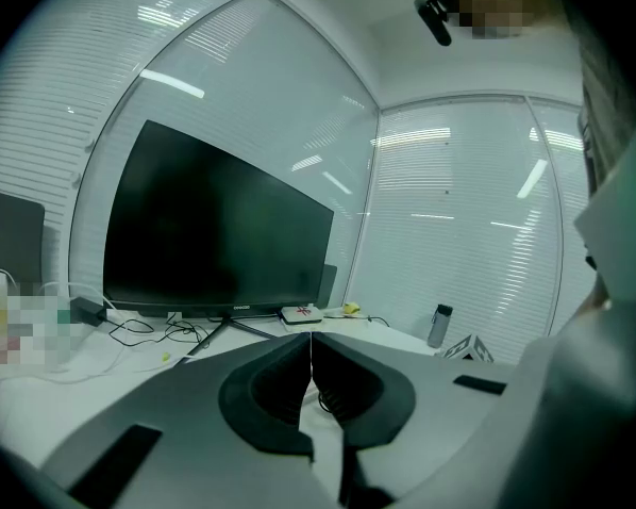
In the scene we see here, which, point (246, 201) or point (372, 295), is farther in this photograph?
point (372, 295)

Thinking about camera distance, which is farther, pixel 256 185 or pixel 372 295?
pixel 372 295

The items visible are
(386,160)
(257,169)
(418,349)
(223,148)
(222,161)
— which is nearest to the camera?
(222,161)

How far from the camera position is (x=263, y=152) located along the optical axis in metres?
0.511

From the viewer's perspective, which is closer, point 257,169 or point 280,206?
point 257,169

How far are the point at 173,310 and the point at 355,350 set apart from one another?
37.1cm

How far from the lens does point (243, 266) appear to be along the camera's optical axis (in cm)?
37.0

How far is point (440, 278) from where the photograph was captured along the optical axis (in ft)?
2.382

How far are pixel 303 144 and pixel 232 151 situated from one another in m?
0.331

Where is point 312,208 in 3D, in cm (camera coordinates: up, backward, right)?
(15.5, -52.5, -1.9)

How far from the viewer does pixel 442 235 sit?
2.446ft

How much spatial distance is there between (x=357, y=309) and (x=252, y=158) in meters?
0.870

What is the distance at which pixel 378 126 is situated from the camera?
3.573 ft

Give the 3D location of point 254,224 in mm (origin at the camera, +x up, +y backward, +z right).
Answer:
(76, -379, -157)

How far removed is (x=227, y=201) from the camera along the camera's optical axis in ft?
1.045

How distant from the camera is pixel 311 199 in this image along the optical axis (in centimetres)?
51.7

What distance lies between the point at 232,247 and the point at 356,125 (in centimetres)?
111.4

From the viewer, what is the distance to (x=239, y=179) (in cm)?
33.1

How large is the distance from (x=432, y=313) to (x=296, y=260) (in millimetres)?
762

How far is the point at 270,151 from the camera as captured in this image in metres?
0.532

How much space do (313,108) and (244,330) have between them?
3.255 feet

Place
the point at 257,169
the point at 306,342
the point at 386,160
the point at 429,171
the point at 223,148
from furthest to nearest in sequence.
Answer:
1. the point at 386,160
2. the point at 429,171
3. the point at 223,148
4. the point at 257,169
5. the point at 306,342

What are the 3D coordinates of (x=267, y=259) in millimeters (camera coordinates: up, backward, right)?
(-13, -422, -137)
